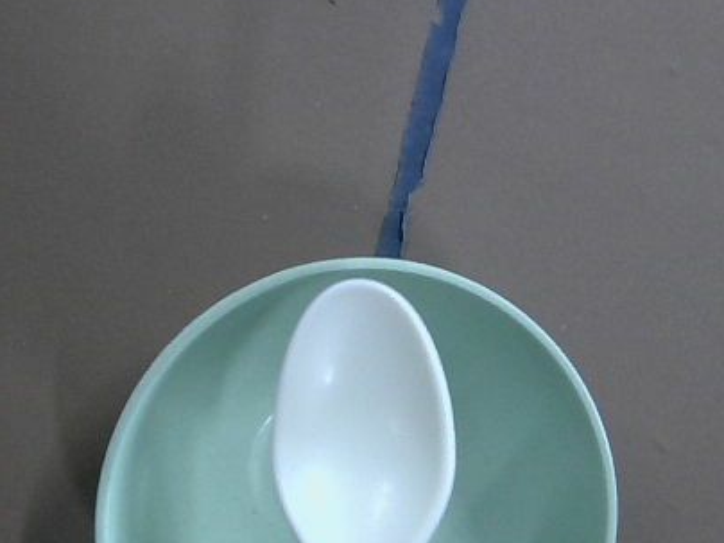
**Point to a spoon.**
(364, 425)

**Give an estimate of the distance between the spot at (233, 448) and the spot at (271, 138). A rough figure will do. Don't use digits.**
Ninety-eight millimetres

**I want to know how far the spot at (117, 27) is from the camera. A rough figure will do. Don't use digits.**
Two hundred fifty-five millimetres

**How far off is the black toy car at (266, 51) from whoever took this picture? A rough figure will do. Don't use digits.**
Black toy car not visible

